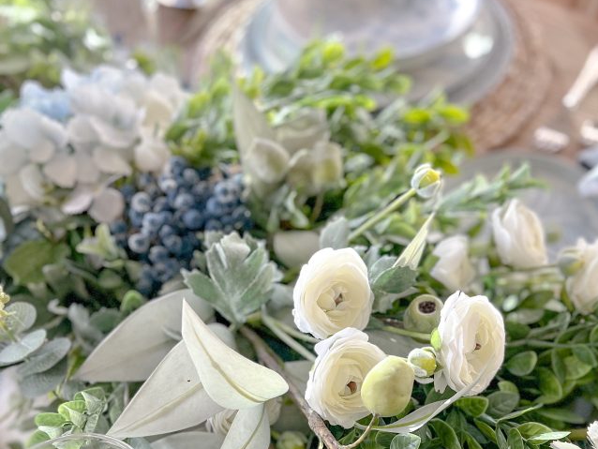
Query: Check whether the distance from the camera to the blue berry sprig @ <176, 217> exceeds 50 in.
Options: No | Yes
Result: No
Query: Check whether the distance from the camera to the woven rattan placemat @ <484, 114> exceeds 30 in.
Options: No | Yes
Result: Yes
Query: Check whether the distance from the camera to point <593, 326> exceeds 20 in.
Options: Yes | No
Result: Yes
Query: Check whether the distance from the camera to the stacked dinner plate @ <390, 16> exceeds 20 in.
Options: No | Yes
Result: Yes
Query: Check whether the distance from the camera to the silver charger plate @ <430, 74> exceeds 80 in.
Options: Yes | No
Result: No
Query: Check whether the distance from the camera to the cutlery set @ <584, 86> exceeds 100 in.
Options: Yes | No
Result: No
